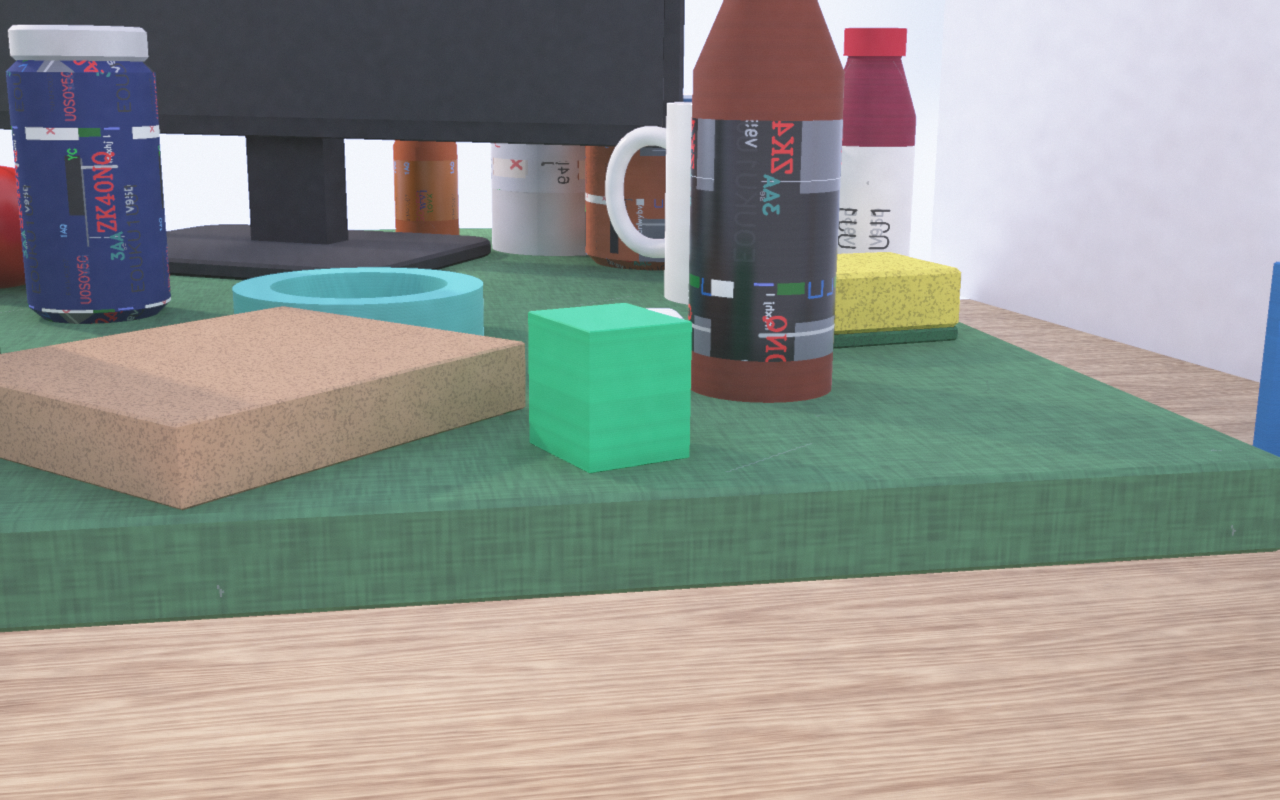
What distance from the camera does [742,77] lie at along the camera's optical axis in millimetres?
472

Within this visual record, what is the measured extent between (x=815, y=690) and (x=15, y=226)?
155.2 cm

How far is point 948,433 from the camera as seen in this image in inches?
17.97

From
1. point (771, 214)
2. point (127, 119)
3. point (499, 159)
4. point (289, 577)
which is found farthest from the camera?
point (499, 159)

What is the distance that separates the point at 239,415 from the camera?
14.98 inches

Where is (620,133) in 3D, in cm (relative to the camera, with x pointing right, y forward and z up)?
(-1.1, 76.3, 14.7)

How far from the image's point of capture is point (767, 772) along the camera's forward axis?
1808 millimetres

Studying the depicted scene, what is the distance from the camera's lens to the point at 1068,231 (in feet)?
16.348

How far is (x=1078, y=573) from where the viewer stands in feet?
8.335

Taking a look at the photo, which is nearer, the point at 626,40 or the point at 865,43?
the point at 865,43

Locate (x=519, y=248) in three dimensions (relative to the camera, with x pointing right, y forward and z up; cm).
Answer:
(-7.8, 89.0, 9.7)

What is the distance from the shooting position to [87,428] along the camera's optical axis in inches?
15.23

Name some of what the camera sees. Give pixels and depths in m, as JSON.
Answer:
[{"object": "block", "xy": [609, 385], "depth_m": 0.404}, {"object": "bottle", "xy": [426, 187], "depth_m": 0.935}]

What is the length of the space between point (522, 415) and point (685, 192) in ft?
0.828

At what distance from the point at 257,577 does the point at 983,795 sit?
155.2 cm

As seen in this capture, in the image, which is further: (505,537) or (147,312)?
(147,312)

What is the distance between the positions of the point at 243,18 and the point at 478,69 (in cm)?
15.7

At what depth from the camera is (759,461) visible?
1.383 ft
